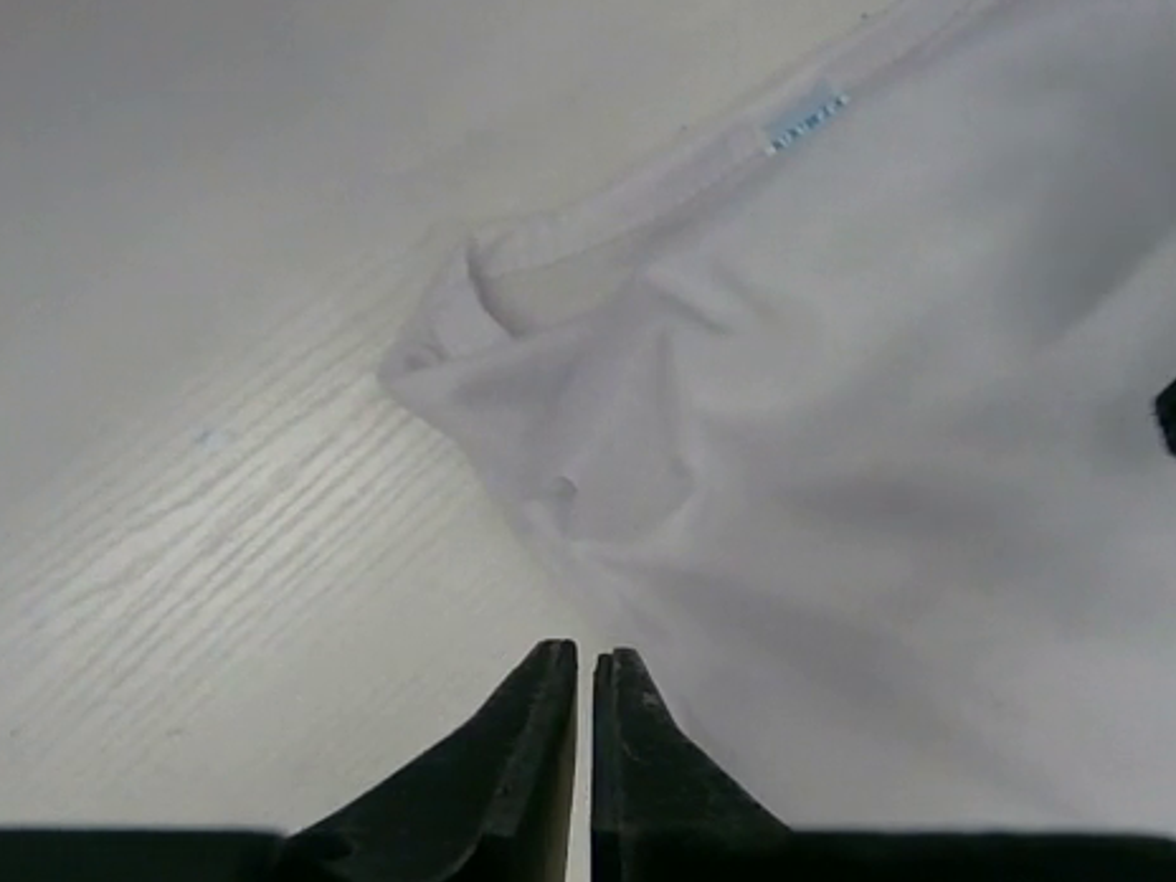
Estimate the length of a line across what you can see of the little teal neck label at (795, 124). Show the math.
Physical span ≈ 2.2 cm
Edges: (768, 145), (837, 93)
Span in the image = √((837 - 768)² + (145 - 93)²) = 86 px
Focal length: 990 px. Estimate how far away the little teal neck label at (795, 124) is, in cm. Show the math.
Distance from the camera = focal length · physical span / span in the image = 990 · 2.2 / 86 = 25.3 cm
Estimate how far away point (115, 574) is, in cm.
24.0
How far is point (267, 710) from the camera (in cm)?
24.5
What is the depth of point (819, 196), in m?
0.245
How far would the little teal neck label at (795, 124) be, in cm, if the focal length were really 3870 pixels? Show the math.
Distance from the camera = focal length · physical span / span in the image = 3870 · 2.2 / 86 = 99.0 cm
